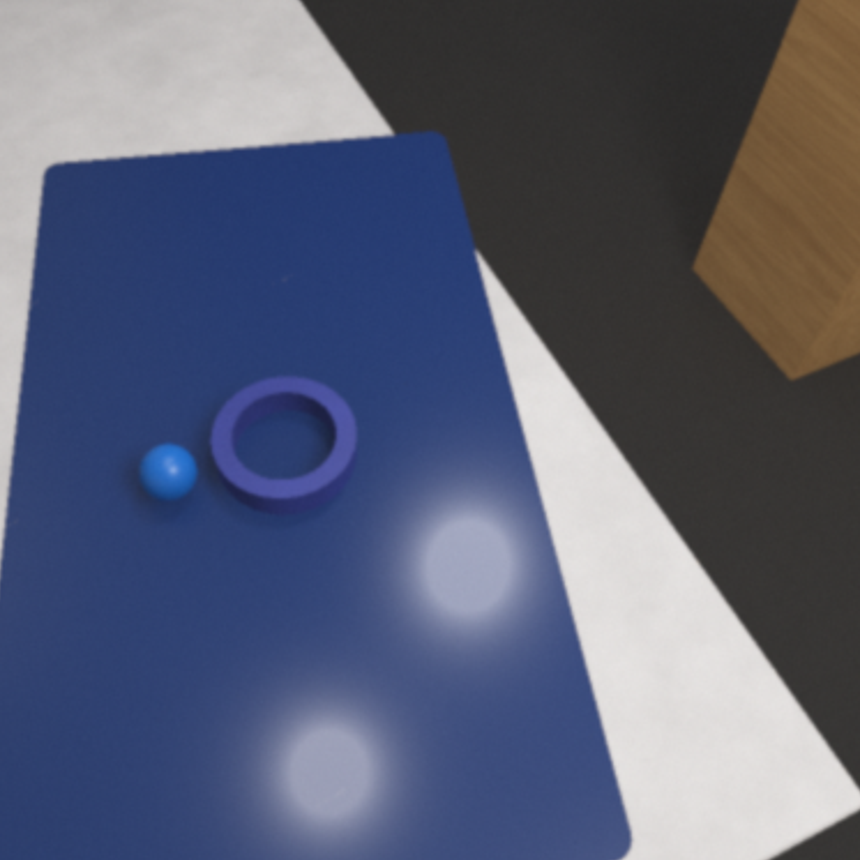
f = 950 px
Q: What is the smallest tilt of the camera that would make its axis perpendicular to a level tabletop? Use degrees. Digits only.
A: 34
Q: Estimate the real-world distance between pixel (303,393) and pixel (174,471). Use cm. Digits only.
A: 11
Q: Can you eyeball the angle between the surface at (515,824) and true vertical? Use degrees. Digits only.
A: 90
